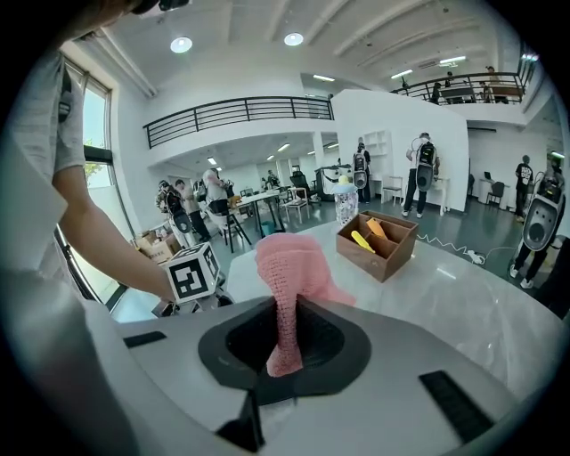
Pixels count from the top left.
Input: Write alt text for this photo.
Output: Fisheye view of a gripper holding a pink cloth above a pale table, with people wearing backpacks in a large white room behind.
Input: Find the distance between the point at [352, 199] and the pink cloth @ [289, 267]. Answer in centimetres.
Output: Roughly 47.9 cm
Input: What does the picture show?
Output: A gripper holds a pink cloth near a table with a brown divided box and a bottle, while several people stand around a bright, two-level workspace.
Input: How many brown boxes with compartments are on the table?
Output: Just one
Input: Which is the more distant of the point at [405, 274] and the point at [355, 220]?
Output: The point at [355, 220]
